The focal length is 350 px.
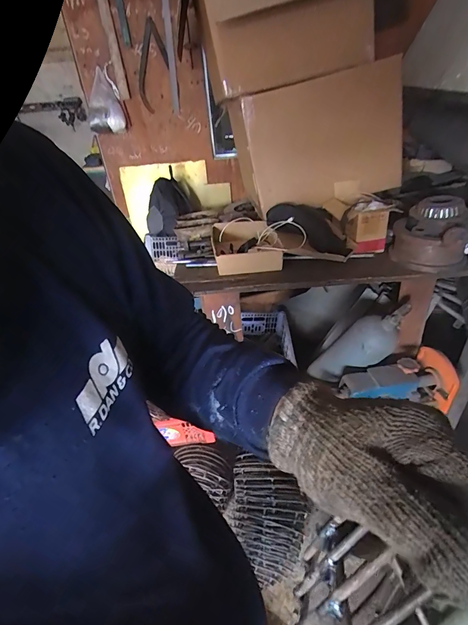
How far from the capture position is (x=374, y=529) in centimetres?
16.3

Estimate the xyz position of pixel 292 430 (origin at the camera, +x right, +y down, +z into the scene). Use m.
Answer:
(0.037, 0.076, 0.226)

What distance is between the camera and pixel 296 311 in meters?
1.84

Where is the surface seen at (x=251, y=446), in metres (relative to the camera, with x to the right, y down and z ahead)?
(0.014, 0.107, 0.280)

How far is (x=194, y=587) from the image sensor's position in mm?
226

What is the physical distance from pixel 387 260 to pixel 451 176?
0.68 meters

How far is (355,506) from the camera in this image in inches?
6.79

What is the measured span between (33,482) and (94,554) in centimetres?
6.3

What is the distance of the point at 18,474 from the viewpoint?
0.15 meters

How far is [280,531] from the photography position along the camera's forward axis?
107.9 centimetres

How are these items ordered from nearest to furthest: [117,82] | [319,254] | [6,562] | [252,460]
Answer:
[6,562]
[319,254]
[252,460]
[117,82]

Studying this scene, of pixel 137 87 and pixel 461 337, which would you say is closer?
pixel 461 337

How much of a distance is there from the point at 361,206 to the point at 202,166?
1.00m

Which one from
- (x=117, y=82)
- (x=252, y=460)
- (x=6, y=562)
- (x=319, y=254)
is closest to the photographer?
(x=6, y=562)

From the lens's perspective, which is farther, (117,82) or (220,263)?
(117,82)

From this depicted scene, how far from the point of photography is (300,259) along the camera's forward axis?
1.14 metres

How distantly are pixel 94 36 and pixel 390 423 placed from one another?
1.88 meters

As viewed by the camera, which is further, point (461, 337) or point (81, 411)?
point (461, 337)

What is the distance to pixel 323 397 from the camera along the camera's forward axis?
235mm

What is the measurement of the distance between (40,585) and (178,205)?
166.5cm

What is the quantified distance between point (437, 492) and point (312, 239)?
3.753 ft

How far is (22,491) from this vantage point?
0.16 meters

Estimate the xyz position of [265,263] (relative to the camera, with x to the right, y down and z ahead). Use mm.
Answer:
(101, -153, 1108)
